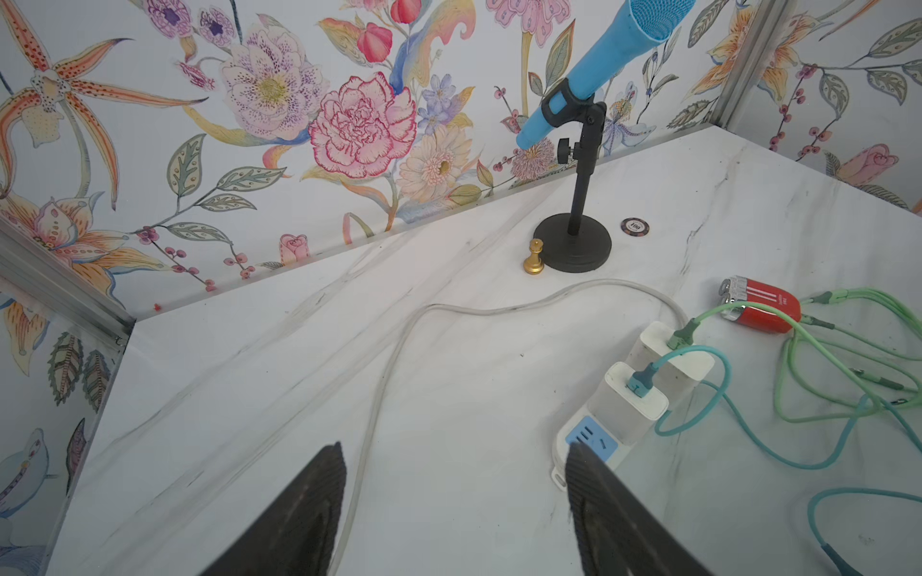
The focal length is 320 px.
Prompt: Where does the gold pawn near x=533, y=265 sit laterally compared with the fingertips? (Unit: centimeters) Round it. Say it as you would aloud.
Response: Right: eleven centimetres.

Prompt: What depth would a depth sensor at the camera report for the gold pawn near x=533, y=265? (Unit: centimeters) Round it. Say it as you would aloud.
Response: Forty-six centimetres.

